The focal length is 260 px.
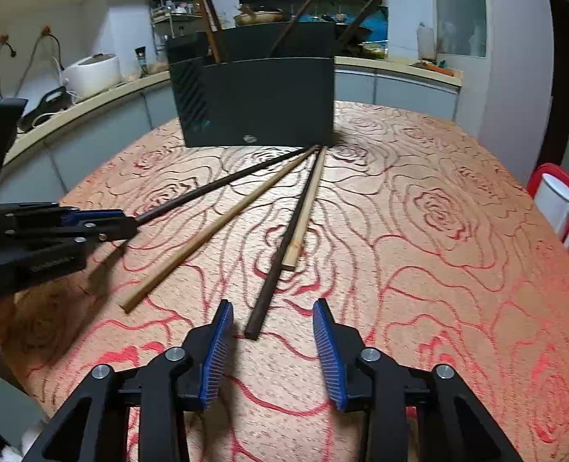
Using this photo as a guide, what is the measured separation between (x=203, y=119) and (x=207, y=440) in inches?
13.28

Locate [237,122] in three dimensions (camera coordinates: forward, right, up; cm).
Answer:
(30.0, -5.8, 13.9)

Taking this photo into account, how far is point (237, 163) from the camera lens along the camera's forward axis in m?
0.277

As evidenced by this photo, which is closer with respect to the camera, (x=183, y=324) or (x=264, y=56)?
(x=183, y=324)

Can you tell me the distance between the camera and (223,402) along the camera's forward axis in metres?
0.095

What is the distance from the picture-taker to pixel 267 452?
0.251 ft

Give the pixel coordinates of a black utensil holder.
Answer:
[267,101]

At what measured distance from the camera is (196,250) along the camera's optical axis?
173mm

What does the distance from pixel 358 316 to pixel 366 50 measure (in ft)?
5.415

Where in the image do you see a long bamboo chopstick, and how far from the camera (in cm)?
(209, 233), 18.4 cm

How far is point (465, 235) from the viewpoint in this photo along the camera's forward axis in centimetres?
17.6

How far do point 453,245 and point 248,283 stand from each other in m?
0.156

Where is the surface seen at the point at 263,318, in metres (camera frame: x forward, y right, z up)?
(0.131, -0.011, -0.046)

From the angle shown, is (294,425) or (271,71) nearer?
(294,425)

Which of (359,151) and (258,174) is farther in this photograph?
(359,151)

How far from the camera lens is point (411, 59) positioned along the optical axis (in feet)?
3.840

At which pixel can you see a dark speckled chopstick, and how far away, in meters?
[212,186], 0.234 meters

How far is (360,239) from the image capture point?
0.176 meters

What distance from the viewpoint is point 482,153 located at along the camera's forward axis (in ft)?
1.077

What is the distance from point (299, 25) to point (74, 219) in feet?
1.032

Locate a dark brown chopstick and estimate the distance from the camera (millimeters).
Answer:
(280, 255), 164 millimeters

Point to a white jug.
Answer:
(562, 209)
